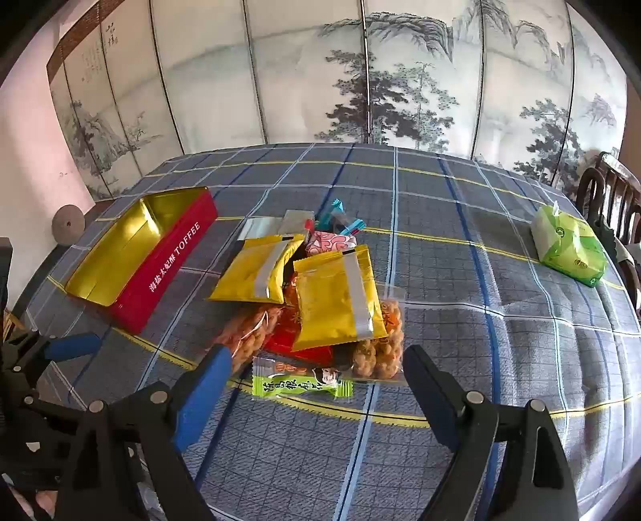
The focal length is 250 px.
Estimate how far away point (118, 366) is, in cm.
19.2
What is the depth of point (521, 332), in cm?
17.9
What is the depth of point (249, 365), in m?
0.193
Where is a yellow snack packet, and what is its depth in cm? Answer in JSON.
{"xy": [339, 304], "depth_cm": 18.9}
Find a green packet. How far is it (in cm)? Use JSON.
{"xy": [275, 377], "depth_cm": 16.3}
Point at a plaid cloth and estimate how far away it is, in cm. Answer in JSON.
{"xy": [519, 332], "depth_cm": 18.1}
